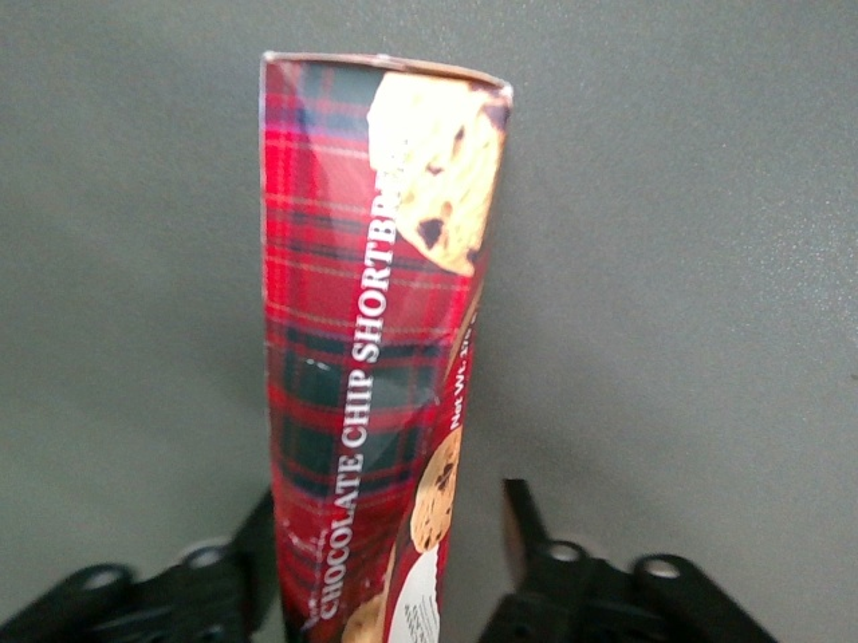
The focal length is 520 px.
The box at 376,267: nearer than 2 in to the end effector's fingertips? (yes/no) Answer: no
